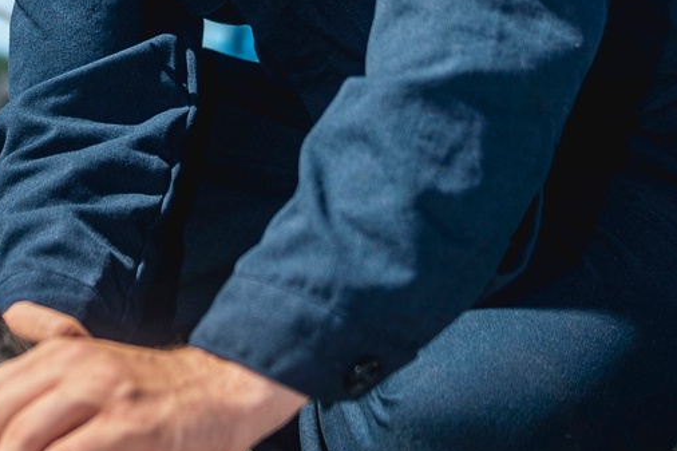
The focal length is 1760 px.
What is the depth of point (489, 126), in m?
0.95
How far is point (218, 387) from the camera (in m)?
0.94
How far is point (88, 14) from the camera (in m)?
1.44
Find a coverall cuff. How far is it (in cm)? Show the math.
Location: (292, 339)
Endpoints: (210, 308), (387, 375)
Apparent span = √((387 - 210)² + (375 - 308)²) = 189 px
True span ≈ 10.1 cm
Depth = focal length · true span / apparent span = 1760 · 10.1 / 189 = 94.1 cm
